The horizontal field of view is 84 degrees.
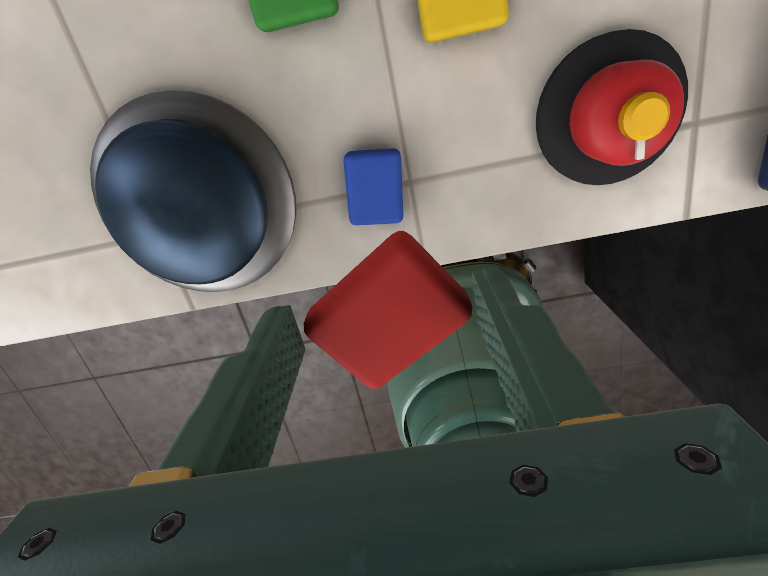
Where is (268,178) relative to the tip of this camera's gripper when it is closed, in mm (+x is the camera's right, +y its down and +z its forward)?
(-83, -87, 151)

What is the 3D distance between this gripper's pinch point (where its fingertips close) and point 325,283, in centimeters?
20.3

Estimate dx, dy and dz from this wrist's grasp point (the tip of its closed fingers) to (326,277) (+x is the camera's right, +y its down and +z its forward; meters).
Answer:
(-0.047, -0.017, 0.194)

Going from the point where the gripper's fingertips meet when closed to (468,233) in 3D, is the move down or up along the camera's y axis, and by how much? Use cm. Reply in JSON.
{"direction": "up", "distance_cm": 5.1}

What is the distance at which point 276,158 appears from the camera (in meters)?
0.30

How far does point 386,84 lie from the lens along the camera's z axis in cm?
28.5

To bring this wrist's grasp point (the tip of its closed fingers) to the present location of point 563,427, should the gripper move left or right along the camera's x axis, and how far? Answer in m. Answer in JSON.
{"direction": "right", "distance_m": 0.026}

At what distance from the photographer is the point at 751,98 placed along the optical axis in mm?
285

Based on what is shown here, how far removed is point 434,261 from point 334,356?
5.0 cm

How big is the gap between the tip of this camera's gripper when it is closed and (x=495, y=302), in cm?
4.4

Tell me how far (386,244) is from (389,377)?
0.167 ft

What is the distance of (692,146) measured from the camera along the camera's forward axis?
0.30m

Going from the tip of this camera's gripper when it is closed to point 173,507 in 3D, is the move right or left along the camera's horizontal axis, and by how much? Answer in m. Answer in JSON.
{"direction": "left", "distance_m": 0.032}

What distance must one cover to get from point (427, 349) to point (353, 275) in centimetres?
3.8

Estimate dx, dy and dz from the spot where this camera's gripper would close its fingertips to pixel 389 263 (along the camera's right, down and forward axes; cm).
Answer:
(0.2, -1.7, -1.4)

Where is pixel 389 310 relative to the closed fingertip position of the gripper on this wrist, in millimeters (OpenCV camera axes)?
(2, -1, -7)

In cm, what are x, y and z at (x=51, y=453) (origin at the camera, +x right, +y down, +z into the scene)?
(-129.8, 64.6, 165.6)

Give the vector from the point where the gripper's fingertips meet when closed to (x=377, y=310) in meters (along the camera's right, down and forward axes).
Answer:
(-0.003, -0.001, -0.006)

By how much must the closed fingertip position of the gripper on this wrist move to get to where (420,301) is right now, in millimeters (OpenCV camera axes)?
(12, -4, -8)

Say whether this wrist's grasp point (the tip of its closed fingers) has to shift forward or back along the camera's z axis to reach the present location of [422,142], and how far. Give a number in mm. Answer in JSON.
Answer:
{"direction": "forward", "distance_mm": 148}
